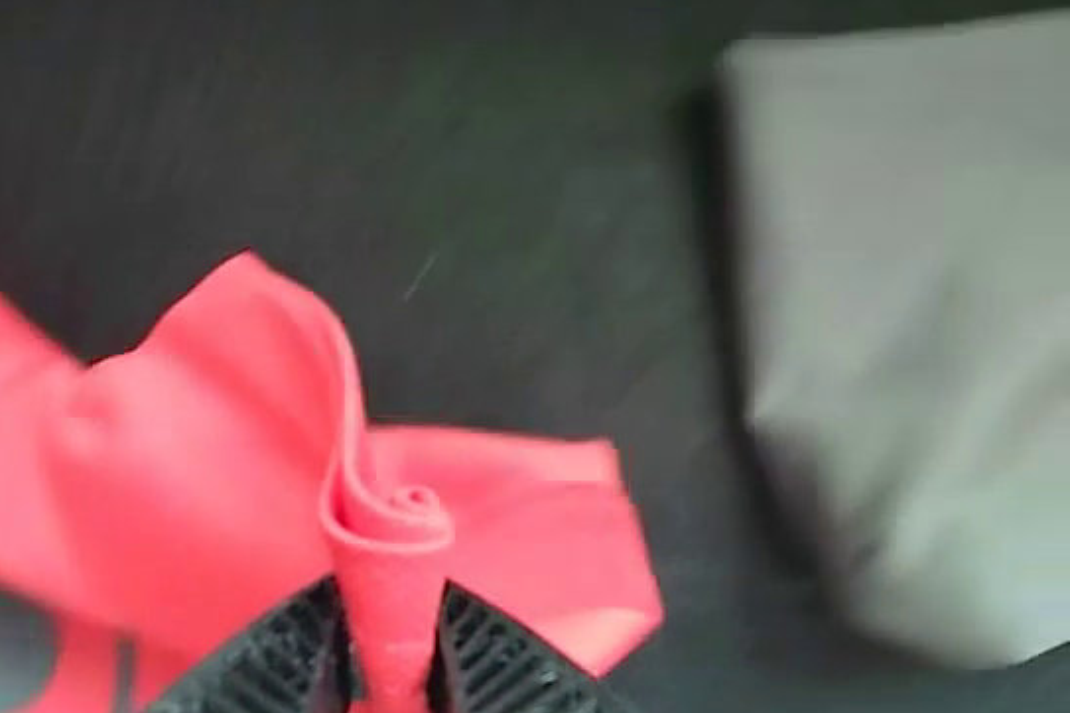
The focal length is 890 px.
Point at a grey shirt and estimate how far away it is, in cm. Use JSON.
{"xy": [893, 312], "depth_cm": 22.1}
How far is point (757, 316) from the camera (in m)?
0.23
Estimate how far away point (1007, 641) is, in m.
0.19
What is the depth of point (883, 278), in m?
0.22
